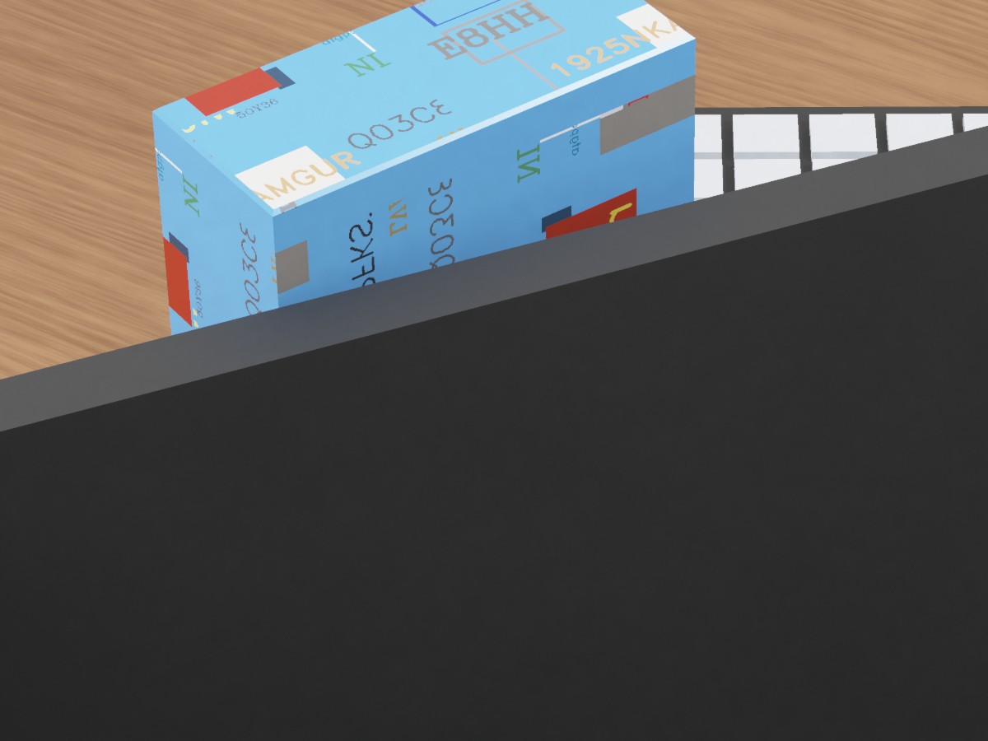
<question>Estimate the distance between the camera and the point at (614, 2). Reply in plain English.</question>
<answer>The distance between the lens and the point at (614, 2) is 78.3 cm.</answer>
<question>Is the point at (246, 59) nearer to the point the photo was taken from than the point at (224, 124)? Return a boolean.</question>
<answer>False</answer>
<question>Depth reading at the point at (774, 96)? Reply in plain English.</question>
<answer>The distance from the camera to the point at (774, 96) comes out to 108.6 cm.</answer>
